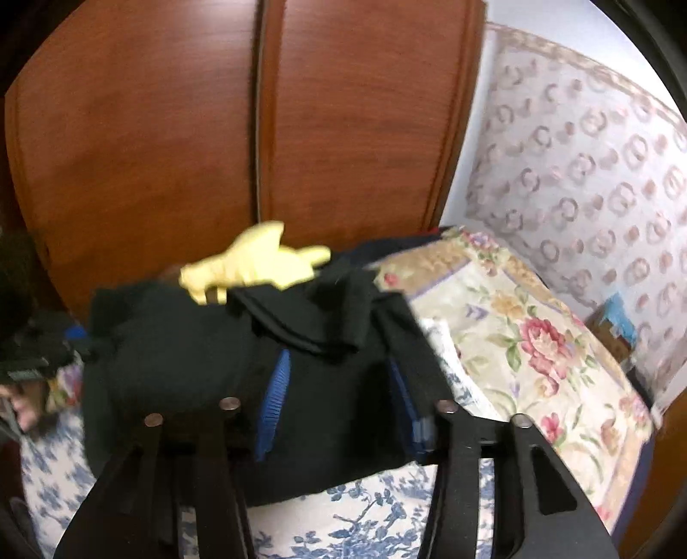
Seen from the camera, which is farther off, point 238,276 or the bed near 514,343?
the bed near 514,343
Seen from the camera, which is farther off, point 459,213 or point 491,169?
point 459,213
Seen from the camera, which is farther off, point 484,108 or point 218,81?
point 484,108
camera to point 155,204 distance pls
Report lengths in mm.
510 mm
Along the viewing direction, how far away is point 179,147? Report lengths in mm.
464 mm
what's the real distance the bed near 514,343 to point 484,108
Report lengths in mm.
1655 mm
